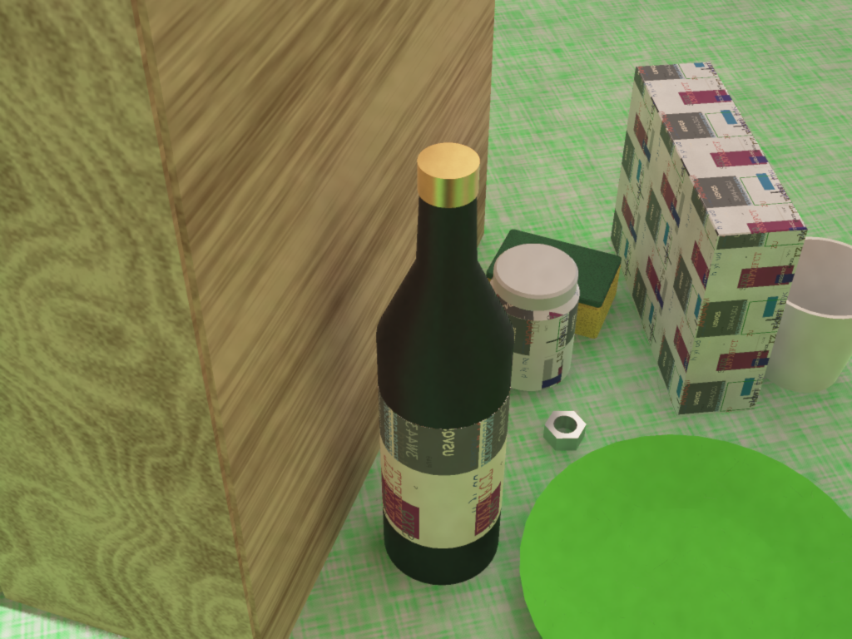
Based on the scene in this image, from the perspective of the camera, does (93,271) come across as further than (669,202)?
No

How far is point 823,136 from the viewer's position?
1.09 m

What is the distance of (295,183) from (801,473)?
17.47 inches

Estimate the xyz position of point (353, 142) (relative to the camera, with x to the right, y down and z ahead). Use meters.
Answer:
(-0.039, -0.094, 0.600)

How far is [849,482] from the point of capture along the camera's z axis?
2.557 feet

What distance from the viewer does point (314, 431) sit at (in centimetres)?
64.7

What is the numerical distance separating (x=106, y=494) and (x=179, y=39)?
0.28 m

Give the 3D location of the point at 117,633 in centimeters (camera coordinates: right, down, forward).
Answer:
(-18.9, 19.2, 69.1)

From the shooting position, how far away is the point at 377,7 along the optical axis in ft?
1.93

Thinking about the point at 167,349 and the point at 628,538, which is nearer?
the point at 167,349

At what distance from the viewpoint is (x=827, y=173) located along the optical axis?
104.4 centimetres

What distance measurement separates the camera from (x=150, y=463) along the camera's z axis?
1.810 feet

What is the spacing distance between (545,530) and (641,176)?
11.56 inches

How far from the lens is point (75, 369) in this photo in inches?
20.46

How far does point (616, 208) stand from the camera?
3.089ft

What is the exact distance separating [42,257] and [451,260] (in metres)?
0.20

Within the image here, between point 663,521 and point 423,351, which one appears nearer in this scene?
point 423,351

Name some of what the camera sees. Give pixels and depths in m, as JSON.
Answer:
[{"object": "box", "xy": [702, 238], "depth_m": 0.736}, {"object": "jar", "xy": [538, 312], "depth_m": 0.785}]
